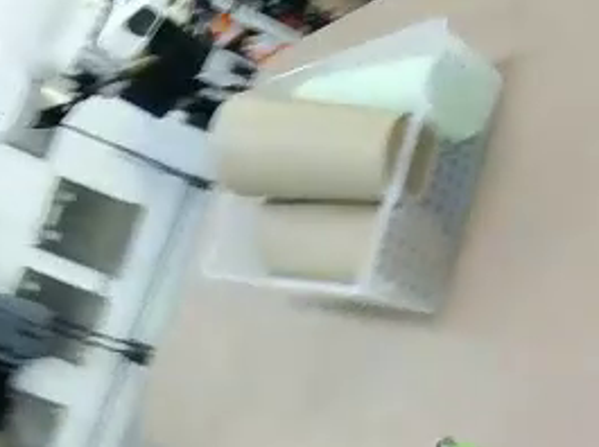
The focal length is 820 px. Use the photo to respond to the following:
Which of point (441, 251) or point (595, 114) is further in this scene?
point (441, 251)

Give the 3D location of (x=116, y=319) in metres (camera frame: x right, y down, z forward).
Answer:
(-0.950, 0.503, 4.183)

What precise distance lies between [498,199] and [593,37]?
13.1cm

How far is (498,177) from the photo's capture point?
1.883 feet

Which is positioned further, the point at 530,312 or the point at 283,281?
the point at 283,281

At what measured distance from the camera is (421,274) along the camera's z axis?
0.567m

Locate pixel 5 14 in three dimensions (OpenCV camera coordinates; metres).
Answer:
(-0.251, -0.182, 0.660)

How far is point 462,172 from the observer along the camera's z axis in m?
0.587

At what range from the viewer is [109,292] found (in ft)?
13.692

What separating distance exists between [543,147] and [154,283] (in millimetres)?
3880

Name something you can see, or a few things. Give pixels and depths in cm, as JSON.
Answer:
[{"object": "basket", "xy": [346, 244], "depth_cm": 59.0}]

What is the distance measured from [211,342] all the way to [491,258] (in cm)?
51.4

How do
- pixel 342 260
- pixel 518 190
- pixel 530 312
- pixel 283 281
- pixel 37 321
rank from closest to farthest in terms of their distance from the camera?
pixel 530 312 < pixel 518 190 < pixel 342 260 < pixel 283 281 < pixel 37 321

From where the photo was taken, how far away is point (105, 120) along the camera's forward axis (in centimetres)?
417.0

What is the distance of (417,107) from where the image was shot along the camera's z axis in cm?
56.8

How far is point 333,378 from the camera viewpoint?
2.235 feet

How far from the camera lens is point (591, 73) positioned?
518 mm

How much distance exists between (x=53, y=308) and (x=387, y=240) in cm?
377.5
